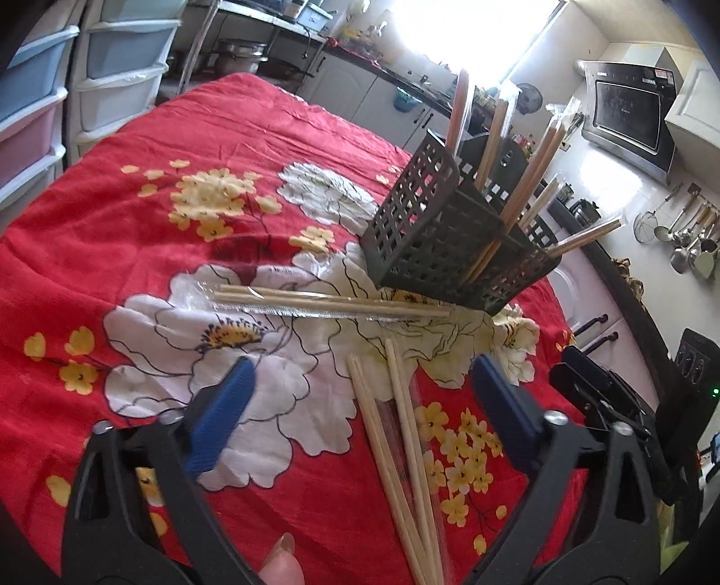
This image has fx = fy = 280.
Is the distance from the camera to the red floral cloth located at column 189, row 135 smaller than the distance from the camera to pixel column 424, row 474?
no

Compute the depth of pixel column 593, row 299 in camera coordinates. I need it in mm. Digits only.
499

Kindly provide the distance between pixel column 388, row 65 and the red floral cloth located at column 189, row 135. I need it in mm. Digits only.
2274

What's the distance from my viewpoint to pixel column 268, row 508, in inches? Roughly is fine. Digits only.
3

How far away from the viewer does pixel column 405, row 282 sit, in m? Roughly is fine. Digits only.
0.23

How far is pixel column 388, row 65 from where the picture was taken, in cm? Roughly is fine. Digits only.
173

